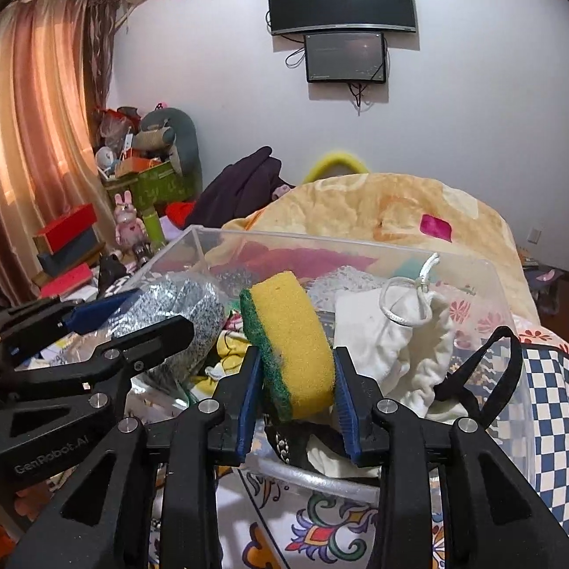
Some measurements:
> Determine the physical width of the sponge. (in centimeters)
2.8 centimetres
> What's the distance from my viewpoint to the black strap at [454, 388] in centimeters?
12.3 centimetres
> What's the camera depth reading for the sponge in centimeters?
11.7 centimetres
